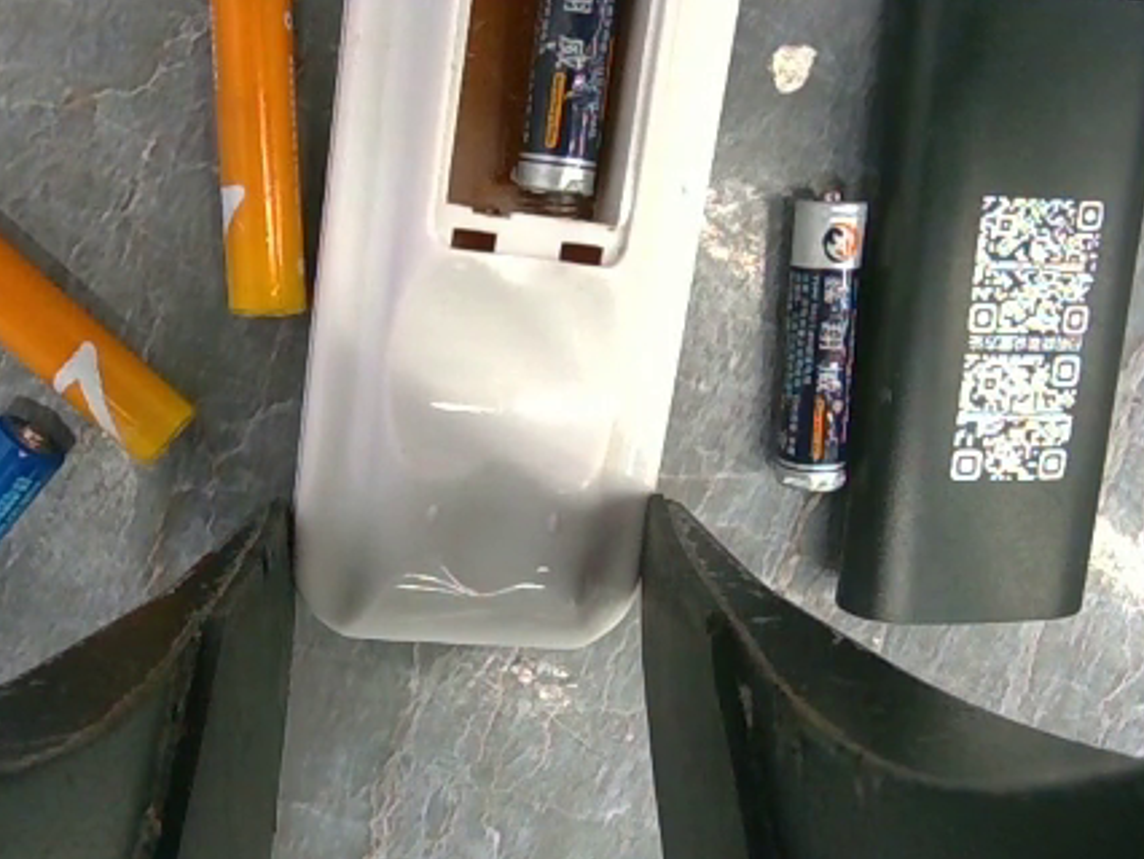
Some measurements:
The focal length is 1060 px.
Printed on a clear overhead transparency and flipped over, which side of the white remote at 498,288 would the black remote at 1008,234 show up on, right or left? left
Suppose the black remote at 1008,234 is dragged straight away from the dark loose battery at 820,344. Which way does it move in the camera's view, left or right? right
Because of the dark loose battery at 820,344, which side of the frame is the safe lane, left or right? left
